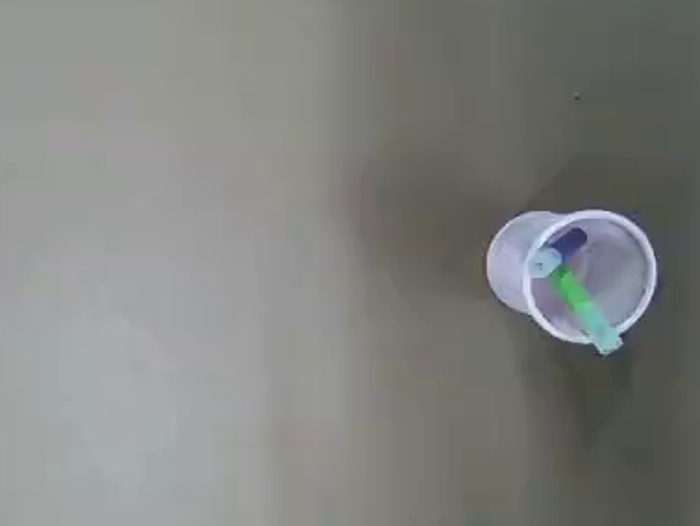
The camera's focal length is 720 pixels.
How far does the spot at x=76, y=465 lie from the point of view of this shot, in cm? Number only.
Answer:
57.7
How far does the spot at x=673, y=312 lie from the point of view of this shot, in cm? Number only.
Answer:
62.2
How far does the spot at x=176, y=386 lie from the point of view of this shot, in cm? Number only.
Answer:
58.0
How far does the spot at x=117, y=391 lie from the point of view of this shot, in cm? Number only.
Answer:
57.5
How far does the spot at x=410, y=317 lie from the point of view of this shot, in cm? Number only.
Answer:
59.7
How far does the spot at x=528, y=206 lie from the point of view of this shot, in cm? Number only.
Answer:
59.8
